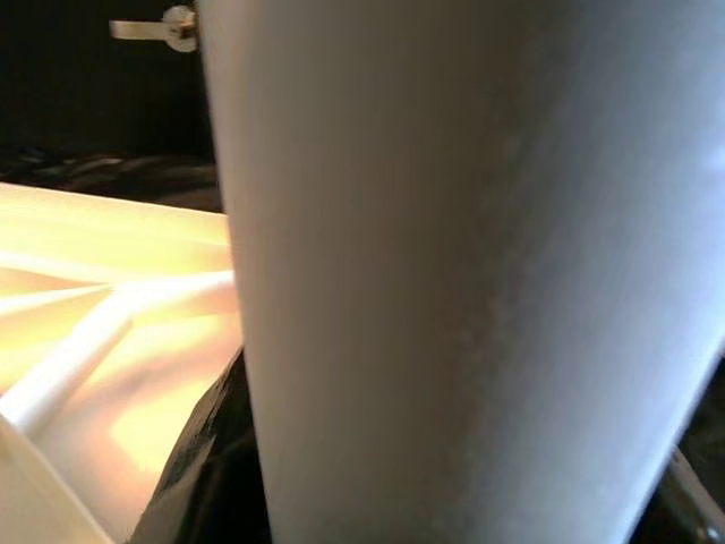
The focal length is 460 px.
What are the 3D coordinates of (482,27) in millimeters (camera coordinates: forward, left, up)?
(42, -11, 22)

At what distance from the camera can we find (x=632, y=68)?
0.140 feet

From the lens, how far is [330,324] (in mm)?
56

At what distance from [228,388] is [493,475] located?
0.040m

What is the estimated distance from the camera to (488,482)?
0.061 m

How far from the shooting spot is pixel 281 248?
5.5 centimetres

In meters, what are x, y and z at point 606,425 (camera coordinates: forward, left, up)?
(0.057, -0.031, -0.020)

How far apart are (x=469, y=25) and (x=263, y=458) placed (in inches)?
2.37

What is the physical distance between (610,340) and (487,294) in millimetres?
16

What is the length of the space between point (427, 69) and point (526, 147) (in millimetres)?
12

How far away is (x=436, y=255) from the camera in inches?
1.96

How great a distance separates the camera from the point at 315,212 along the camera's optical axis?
0.051 metres

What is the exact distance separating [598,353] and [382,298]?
0.026 metres

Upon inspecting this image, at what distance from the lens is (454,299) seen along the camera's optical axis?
0.052 m

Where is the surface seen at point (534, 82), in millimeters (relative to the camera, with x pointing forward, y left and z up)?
(43, -17, 18)

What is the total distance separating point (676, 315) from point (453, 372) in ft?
0.088

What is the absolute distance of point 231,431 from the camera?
6.5 centimetres

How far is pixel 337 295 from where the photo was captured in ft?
0.177
